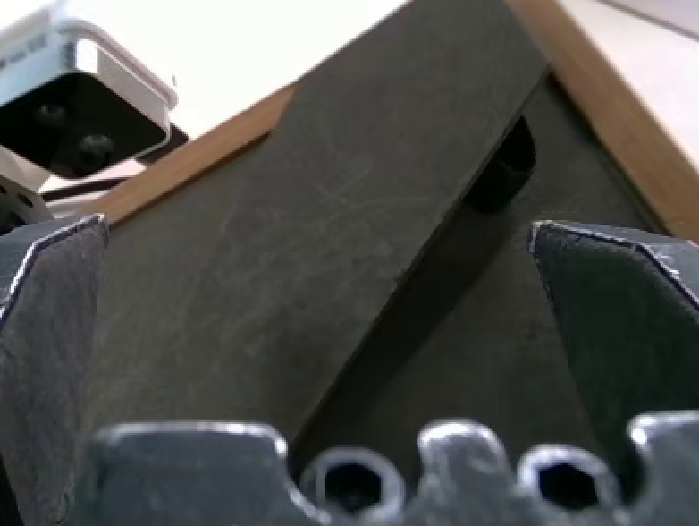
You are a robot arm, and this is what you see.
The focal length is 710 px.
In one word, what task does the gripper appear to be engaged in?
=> Grasping
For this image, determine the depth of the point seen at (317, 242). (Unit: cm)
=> 15.6 cm
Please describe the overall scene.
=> The view looks past dark metallic gripper jaws toward a flat, dark grey panel lying at an angle over a dark surface with light brown wooden edges. A dark, rounded object is partly visible beside the panel's edge. A silver and black device appears at the upper left against a bright background.
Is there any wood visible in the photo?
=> Yes, light brown wooden edging is visible.
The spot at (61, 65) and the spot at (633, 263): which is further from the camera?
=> the spot at (61, 65)
